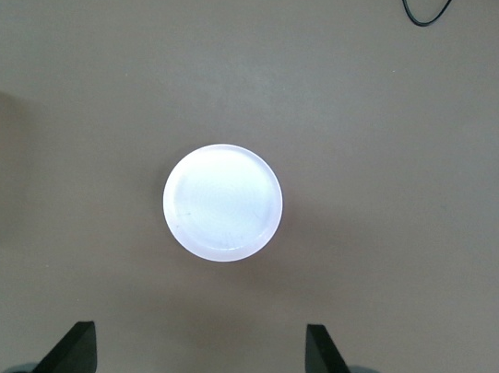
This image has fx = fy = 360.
> Give the straight-line distance between the white plate seen at x=222, y=202 and the tool tip. Measure in cm. No need to be exact. Digits only.
40
